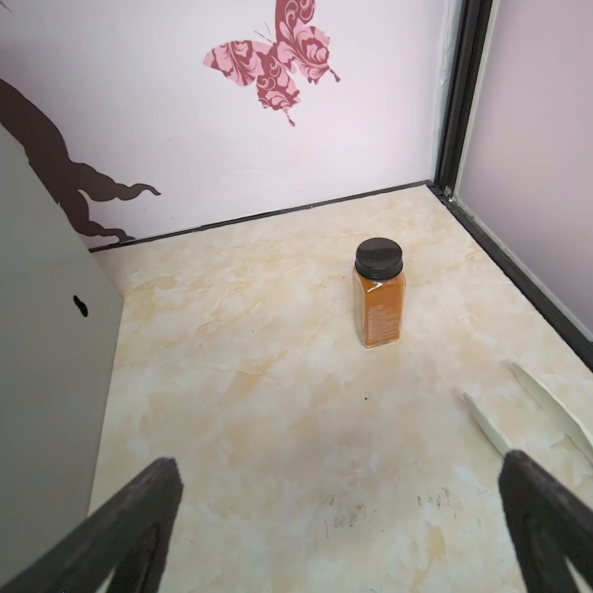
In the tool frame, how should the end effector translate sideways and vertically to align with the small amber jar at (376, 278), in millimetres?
right by 36 millimetres, down by 43 millimetres
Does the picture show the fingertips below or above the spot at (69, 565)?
above
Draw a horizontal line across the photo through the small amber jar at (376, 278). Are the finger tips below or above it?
below
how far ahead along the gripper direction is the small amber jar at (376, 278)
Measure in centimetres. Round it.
20 centimetres
